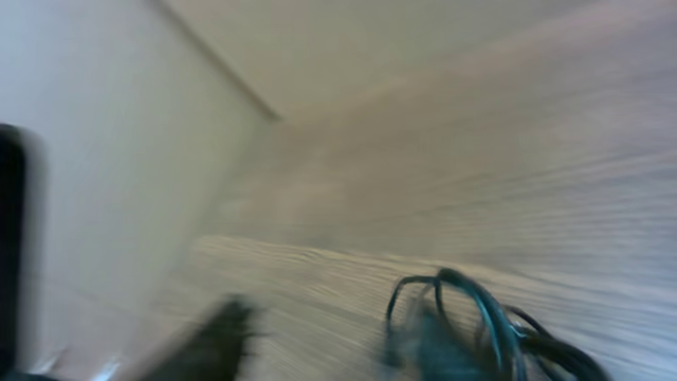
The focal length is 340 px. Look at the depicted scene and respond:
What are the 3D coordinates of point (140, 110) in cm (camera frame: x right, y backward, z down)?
(-46.4, -81.1, -18.6)

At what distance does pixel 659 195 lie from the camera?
0.251 m

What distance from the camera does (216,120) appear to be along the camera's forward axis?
3.061 feet

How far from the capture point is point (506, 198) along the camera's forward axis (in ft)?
1.103

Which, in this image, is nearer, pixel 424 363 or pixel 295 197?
pixel 424 363

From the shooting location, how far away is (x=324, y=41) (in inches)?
26.37

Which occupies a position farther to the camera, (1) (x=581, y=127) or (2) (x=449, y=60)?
(2) (x=449, y=60)

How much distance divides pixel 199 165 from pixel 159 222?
174mm

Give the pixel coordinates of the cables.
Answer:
[481,304]

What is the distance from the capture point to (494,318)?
27.6cm

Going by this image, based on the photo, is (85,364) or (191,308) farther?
(85,364)

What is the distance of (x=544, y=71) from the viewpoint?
0.403 metres

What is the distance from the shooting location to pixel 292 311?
45.1 centimetres

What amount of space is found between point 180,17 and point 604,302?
0.922 metres

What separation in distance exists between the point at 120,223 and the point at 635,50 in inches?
36.04

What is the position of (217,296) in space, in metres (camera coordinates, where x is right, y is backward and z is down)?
(-0.211, -0.611, 0.193)

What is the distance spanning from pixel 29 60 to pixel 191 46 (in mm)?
343

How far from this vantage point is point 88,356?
703 millimetres
